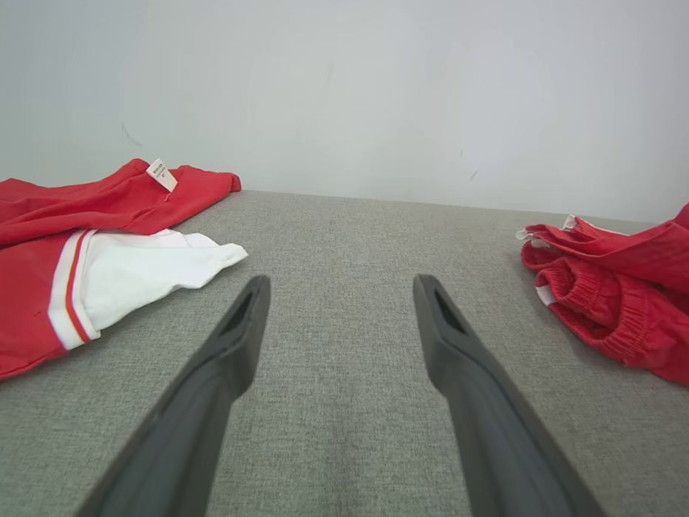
[INFO] how much farther the spot at (293, 46) is than the spot at (433, 400): 12 inches
[INFO] depth of the garment @ (677, 306): 9 inches
[INFO] far object the spot at (398, 16) vs the spot at (330, 182): the spot at (330, 182)
[INFO] the spot at (631, 504) distance from lens: 6 inches
[INFO] distance from camera to the spot at (615, 354): 9 inches
[INFO] the spot at (241, 97) depth (from camera): 20 inches
